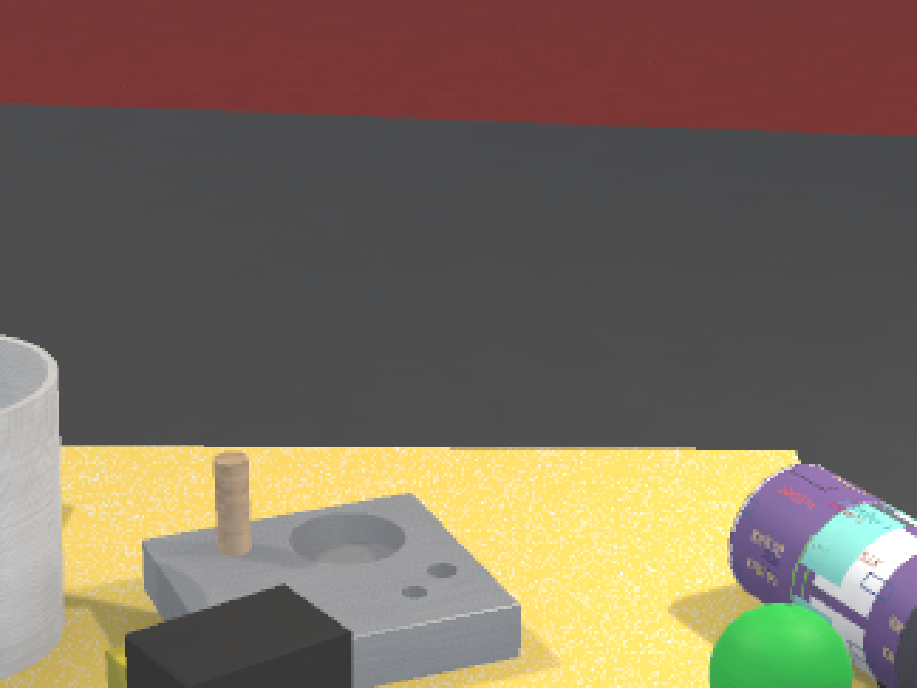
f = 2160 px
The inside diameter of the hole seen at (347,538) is 2.1 in.
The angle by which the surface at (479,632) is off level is 90 degrees.
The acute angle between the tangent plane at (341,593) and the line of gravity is 90 degrees.
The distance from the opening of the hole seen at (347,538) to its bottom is 0.6 in.
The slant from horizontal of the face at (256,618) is 0 degrees.
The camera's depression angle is 21 degrees.
